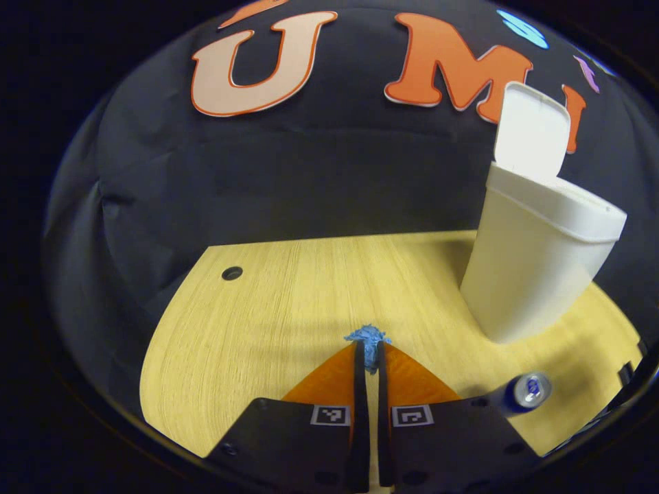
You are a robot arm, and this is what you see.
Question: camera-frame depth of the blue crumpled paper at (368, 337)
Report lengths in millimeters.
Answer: I'd estimate 145 millimeters.

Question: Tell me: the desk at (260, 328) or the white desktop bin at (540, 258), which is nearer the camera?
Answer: The white desktop bin, by the look of it.

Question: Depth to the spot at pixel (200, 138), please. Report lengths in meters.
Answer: 0.395 meters.

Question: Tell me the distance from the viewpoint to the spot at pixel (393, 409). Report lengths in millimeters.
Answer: Roughly 61 millimeters from the viewpoint.

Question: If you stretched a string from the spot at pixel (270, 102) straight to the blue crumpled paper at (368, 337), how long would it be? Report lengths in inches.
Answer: About 19.7 inches, straight-line.

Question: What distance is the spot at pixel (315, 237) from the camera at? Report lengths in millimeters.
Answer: The camera is 614 millimeters from the spot at pixel (315, 237).

